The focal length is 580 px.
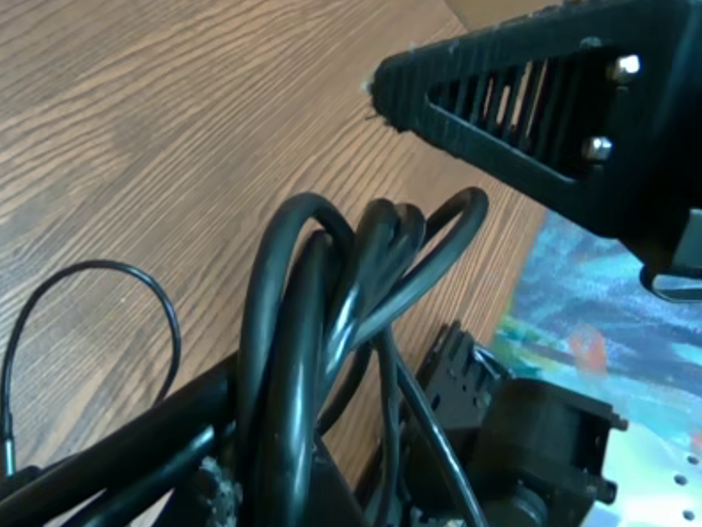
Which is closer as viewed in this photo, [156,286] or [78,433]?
[78,433]

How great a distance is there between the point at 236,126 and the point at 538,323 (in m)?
0.801

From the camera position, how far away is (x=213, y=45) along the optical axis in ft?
1.622

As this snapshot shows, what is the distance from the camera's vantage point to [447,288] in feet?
1.960

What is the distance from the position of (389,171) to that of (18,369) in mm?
393

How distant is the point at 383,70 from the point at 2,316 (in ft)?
0.913

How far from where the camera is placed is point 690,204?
15.5 centimetres

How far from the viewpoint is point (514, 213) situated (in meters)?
0.723

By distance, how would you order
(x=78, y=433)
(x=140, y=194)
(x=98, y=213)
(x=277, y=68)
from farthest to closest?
(x=277, y=68) > (x=140, y=194) > (x=98, y=213) > (x=78, y=433)

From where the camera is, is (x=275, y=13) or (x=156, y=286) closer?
(x=156, y=286)

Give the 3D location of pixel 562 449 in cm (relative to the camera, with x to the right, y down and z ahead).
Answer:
(11.9, 10.6, 34.8)

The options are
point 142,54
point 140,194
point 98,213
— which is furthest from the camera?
point 142,54

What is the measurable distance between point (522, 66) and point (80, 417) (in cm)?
30.8

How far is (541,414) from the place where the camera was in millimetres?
363

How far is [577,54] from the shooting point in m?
0.159

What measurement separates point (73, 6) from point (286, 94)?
0.197m

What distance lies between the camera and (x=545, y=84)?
0.165 m

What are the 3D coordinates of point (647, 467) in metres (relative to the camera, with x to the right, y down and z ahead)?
(0.162, 0.112, 0.343)

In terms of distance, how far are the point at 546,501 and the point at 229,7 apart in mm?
470

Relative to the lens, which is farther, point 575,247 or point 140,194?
point 575,247

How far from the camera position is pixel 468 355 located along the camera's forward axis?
0.549m

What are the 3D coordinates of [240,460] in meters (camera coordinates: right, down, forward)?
(-0.015, 0.026, 0.077)

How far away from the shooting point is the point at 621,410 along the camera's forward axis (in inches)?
45.00
